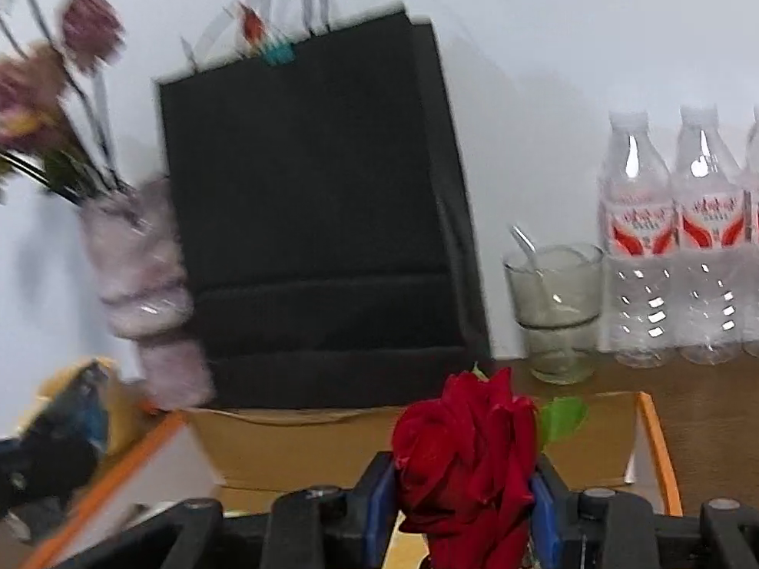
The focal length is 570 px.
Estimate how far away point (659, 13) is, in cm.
42.6
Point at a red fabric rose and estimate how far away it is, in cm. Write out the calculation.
Pixel: (468, 469)
Edges: (394, 462), (529, 481)
Size in pixels = √((529 − 394)² + (481 − 462)²) = 136 px
Actual size ≈ 2.9 cm
Depth = focal length × actual size / size in pixels = 570 × 2.9 / 136 = 12.2 cm
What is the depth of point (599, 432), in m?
0.346
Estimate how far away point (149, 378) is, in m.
0.558
